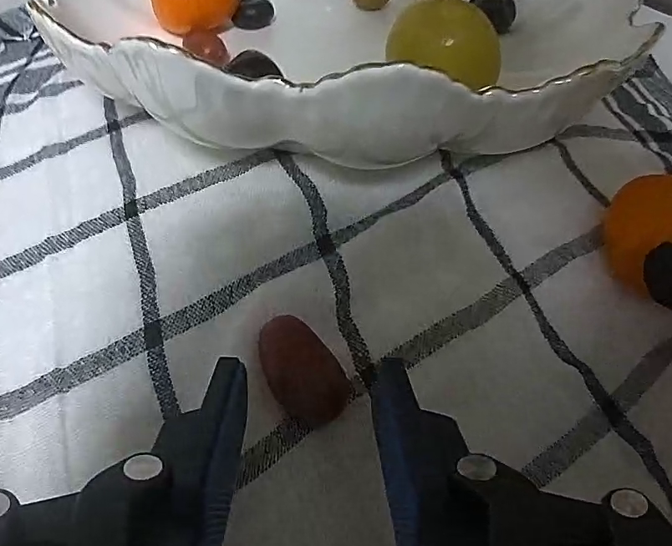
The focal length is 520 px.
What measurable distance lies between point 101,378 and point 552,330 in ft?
0.454

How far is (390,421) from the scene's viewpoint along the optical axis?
9.5cm

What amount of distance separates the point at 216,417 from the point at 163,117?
10.5 centimetres

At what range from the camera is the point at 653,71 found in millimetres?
264

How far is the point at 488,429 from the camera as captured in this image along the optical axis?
0.440ft

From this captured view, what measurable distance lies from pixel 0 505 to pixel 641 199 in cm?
19.0

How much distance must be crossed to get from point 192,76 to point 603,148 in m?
0.188

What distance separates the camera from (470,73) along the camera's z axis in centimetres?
18.3

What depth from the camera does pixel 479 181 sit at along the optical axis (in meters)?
0.192

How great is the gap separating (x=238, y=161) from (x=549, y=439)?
14.6 centimetres

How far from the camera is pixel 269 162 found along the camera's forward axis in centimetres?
19.2

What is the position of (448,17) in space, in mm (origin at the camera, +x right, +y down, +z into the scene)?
(44, -97, 177)

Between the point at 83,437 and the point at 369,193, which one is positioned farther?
the point at 369,193

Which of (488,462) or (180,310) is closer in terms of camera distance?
(488,462)

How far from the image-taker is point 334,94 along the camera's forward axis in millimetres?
118

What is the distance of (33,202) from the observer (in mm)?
174

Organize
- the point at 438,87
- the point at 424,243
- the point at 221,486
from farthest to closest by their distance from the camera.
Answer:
the point at 424,243
the point at 438,87
the point at 221,486

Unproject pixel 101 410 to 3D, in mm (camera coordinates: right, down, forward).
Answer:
(-65, 39, 130)

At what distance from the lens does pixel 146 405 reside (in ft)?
0.434

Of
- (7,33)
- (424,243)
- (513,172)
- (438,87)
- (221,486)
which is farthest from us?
(7,33)

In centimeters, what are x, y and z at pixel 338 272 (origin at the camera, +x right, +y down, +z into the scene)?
(0.1, 0.0, 16.3)

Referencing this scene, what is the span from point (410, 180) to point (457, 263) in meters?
0.040
